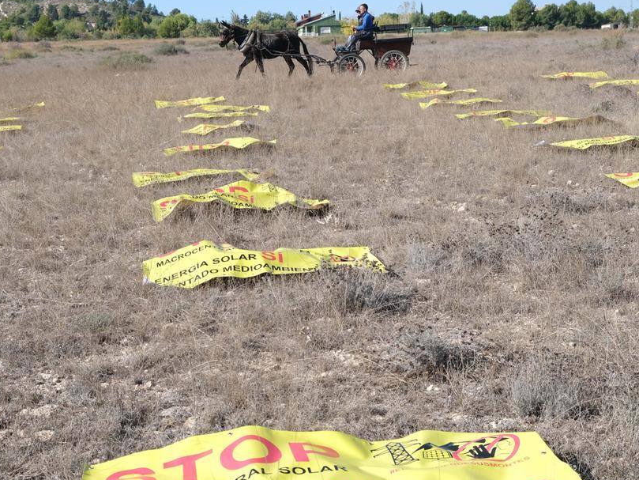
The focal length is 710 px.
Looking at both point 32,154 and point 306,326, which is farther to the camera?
point 32,154

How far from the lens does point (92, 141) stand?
36.4 feet

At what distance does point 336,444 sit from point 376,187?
17.1ft

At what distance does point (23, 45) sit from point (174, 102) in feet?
144

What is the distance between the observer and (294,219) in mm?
6749

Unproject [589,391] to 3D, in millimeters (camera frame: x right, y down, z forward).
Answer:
(1321, 744, 3596)

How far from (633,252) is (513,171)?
3023 millimetres

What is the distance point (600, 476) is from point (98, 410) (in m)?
2.30

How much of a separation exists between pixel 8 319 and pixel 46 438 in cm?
160

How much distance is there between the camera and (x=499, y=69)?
64.6 ft

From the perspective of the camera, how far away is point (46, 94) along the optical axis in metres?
17.5

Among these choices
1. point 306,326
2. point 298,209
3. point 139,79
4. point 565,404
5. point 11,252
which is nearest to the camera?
point 565,404

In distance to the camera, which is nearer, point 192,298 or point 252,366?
point 252,366

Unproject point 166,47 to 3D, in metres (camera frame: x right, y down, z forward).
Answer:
(-8.18, -10.25, 37.26)

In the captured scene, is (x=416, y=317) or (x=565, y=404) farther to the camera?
(x=416, y=317)

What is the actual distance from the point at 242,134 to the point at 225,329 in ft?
24.6

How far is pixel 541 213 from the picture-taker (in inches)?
265

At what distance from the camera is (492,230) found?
609cm

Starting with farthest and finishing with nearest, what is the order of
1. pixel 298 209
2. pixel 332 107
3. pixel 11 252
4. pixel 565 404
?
pixel 332 107 > pixel 298 209 > pixel 11 252 > pixel 565 404

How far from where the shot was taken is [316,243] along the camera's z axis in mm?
6191

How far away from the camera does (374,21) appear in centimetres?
1942

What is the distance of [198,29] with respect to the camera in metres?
70.7

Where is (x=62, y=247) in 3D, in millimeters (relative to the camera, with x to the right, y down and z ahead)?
(-2291, 64, 6183)
